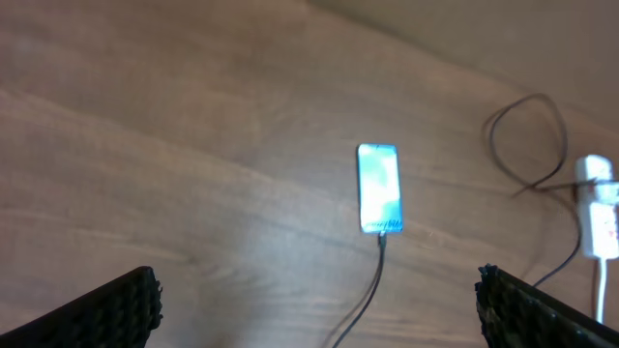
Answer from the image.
What depth would a depth sensor at the camera report for the surface at [266, 64]? Report lengths in m.

0.586m

what depth is the surface at [332, 22] at
Report lengths in m.

0.640m

Does the surface at [602, 61] or the surface at [328, 129] sit farther from the camera?

the surface at [602, 61]

I'd like the distance from the camera to the surface at [262, 200]. Report lengths in m.

0.520m

